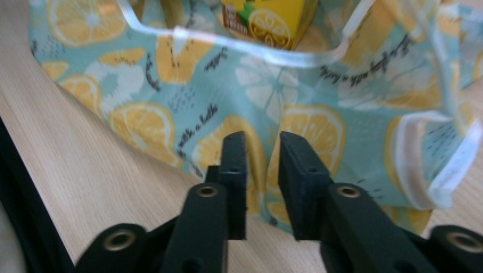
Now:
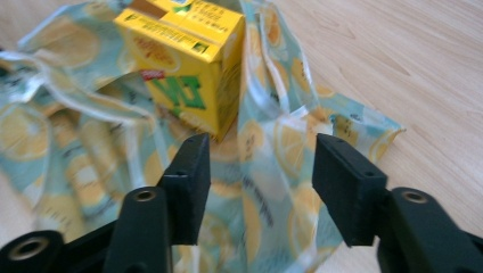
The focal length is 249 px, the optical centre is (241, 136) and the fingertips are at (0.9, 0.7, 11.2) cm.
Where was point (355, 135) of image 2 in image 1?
[463, 36]
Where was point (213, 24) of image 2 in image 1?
out of view
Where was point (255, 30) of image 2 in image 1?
out of view
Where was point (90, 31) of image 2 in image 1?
out of view
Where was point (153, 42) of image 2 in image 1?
out of view
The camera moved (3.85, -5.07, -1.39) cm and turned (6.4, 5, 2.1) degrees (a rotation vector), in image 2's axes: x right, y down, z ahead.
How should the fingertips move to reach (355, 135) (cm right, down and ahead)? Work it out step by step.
In image 1: (463, 36)
Lens distortion: small
With the camera's turn undone = (463, 36) rotated by (-6.4, -5, -2.1) degrees = (417, 66)
Disparity in y = 66 − 135 = -69 px
Pixels from centre = 66 − 136 = -70 px
Depth = (focal length × move down − pixels from centre × move ahead) ÷ disparity = (249 × (-5.07) − (-70) × (-1.39)) ÷ (-69) = (-1262.43 − 97.3) ÷ (-69) = -1359.73 ÷ (-69) = 19.7 cm
Right of the camera ≈ 9.2 cm
Down from the camera ≈ 0.0 cm
From the fingertips = (right, down, depth) − fingertips = (9.2, 0.0, 19.7) − (0.9, 0.7, 11.2) = (8.3, -0.7, 8.5) cm
Would the fingertips close on that exact spot? no
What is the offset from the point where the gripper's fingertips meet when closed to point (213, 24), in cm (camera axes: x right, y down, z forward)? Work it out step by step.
In image 1: out of view, so can't triangulate
Depth by eye ≈ 13.6 cm
Right of the camera = (x − centre x) × depth ÷ focal length = (213 − 241) × 13.6 ÷ 249 = -1.5 cm
Down from the camera = (y − centre y) × depth ÷ focal length = (24 − 136) × 13.6 ÷ 249 = -6.1 cm
From the fingertips = (right, down, depth) − fingertips = (-1.5, -6.1, 13.6) − (0.9, 0.7, 11.2) = (-2.4, -6.8, 2.4) cm
Would the fingertips close on that exact spot? no
